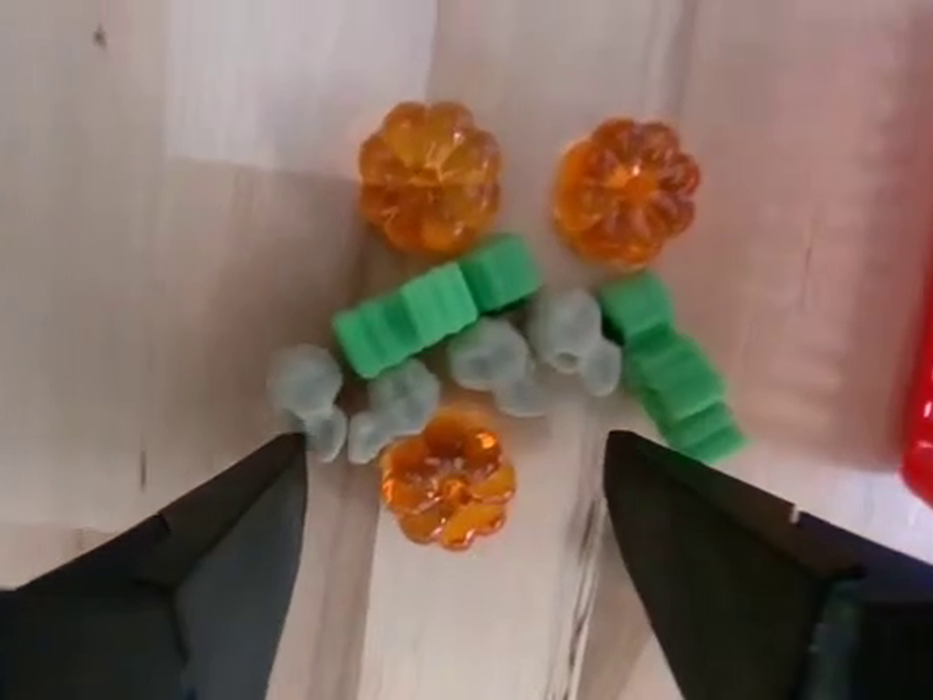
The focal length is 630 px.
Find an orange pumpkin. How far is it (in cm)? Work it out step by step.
Position in the image: (446, 481)
Edge pixels: (394, 514), (502, 449)
Size in pixels = sqrt((502 - 394)**2 + (514 - 449)**2) = 126 px
Real size ~ 2.2 cm
Distance from the camera = focal length * real size / size in pixels = 630 * 2.2 / 126 = 11.0 cm
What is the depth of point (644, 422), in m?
0.116
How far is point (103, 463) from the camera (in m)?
0.113
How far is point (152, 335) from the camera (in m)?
0.110
